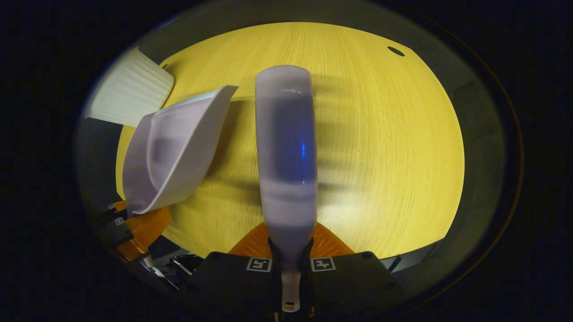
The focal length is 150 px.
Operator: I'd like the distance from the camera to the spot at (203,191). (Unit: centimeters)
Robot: 18.4 centimeters.
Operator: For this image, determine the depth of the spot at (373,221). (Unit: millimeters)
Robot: 155 millimeters.
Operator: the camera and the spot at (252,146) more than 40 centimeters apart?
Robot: No.
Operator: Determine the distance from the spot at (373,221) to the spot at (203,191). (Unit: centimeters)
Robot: 24.7 centimeters.
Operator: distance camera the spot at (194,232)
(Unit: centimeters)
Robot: 18.9 centimeters.
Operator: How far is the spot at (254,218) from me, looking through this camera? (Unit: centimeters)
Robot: 17.5 centimeters.
